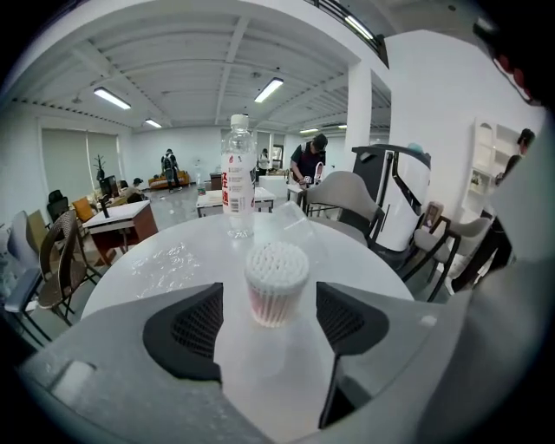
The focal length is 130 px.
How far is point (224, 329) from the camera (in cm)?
10.6
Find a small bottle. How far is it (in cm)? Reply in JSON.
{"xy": [238, 146], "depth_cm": 19.1}
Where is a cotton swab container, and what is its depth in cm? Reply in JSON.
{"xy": [272, 287], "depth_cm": 8.0}
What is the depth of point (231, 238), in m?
0.256
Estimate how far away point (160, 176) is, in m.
4.333
